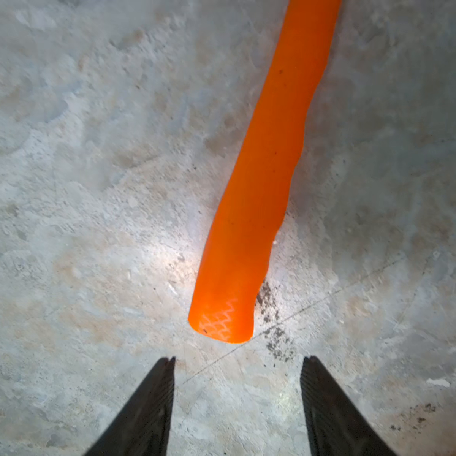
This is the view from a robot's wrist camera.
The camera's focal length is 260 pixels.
Seen from the wrist camera, the orange-handled sickle sits off the gripper axis vertically, at 4.6 centimetres up.
The lateral move that lines the hand up with the orange-handled sickle is 0.6 centimetres to the right.
Along the gripper's pointing direction, the orange-handled sickle lies ahead of the fingertips by 3.1 centimetres.
